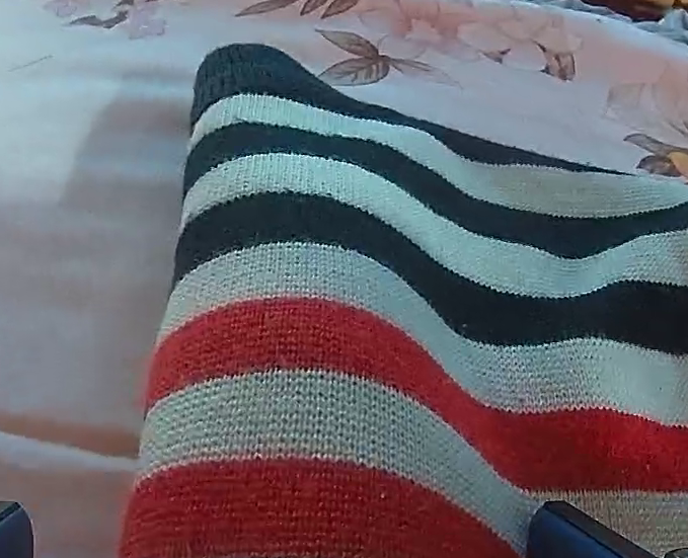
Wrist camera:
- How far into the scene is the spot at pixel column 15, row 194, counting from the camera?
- about 20.4 cm
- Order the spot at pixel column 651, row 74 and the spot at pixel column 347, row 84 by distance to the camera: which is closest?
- the spot at pixel column 347, row 84
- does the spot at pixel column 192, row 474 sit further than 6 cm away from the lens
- yes
